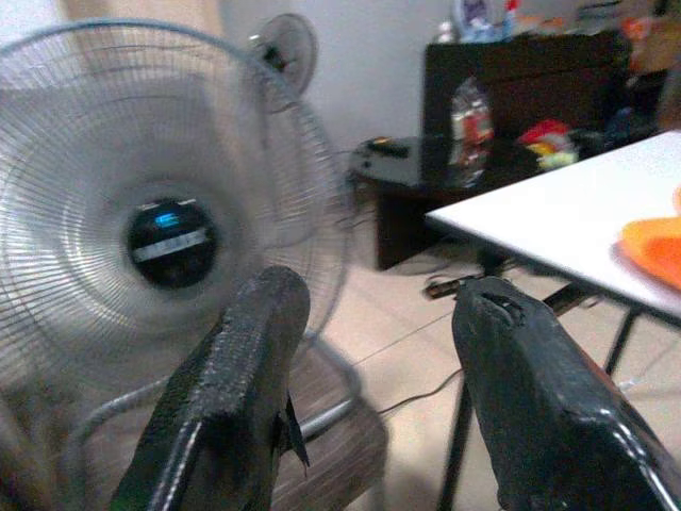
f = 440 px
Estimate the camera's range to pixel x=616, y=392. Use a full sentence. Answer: In camera coordinates, pixel x=616, y=392 has a depth of 6.0 centimeters.
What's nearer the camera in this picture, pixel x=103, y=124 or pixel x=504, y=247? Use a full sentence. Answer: Of the two, pixel x=103, y=124 and pixel x=504, y=247, the one nearest the camera is pixel x=103, y=124.
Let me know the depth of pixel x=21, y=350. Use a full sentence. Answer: The range from the camera to pixel x=21, y=350 is 39.1 centimeters.
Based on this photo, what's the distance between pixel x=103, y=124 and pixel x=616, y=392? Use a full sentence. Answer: Measured point to point, pixel x=103, y=124 and pixel x=616, y=392 are 43.9 centimeters apart.
